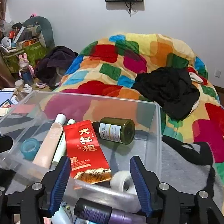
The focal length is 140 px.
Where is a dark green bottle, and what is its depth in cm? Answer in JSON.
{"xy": [118, 131], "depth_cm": 21.0}
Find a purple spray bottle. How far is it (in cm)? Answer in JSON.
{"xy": [108, 216], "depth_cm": 13.7}
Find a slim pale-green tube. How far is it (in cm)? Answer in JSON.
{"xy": [59, 151], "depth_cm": 22.1}
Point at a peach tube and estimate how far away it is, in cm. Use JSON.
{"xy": [48, 147], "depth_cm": 23.3}
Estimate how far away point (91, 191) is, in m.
0.131
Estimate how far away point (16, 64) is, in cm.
147.4
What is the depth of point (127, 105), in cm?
23.2
